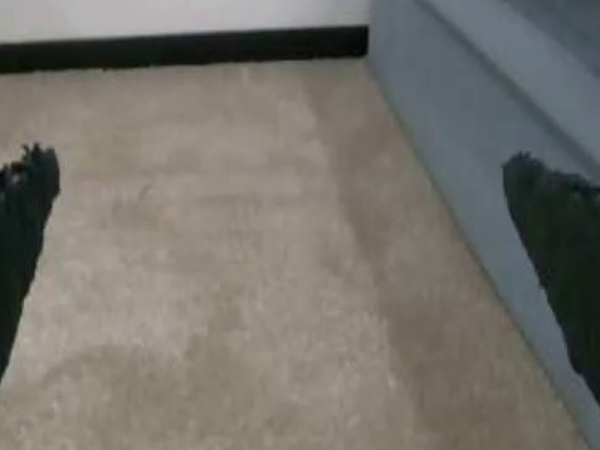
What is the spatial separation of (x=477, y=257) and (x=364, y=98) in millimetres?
395

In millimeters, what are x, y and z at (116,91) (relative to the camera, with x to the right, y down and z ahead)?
(-324, -178, 1048)

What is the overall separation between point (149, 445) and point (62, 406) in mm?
90

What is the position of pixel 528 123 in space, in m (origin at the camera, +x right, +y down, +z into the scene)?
(0.200, -0.068, 0.560)

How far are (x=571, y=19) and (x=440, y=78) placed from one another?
29.9cm

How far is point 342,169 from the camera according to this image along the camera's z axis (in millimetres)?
879

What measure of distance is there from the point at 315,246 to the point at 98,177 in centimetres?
32.0

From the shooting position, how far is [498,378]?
59.1 cm

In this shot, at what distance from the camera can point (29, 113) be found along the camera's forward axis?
38.14 inches

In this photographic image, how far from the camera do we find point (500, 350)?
0.619 meters

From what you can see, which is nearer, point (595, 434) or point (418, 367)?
point (595, 434)

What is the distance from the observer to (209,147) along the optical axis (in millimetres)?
907

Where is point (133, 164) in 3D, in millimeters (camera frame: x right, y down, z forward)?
(-240, -67, 865)

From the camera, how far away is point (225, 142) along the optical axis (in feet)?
3.027

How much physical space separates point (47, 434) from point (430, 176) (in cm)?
55.8

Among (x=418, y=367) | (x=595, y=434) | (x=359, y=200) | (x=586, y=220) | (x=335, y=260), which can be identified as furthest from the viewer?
(x=359, y=200)

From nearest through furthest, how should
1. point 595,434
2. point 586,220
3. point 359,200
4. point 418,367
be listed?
point 586,220 → point 595,434 → point 418,367 → point 359,200

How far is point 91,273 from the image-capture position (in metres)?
0.678

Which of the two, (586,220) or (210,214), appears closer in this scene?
(586,220)

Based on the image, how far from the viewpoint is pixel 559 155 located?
20.09 inches

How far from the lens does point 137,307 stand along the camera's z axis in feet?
2.098

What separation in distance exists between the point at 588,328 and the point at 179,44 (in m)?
1.084

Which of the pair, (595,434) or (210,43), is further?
(210,43)
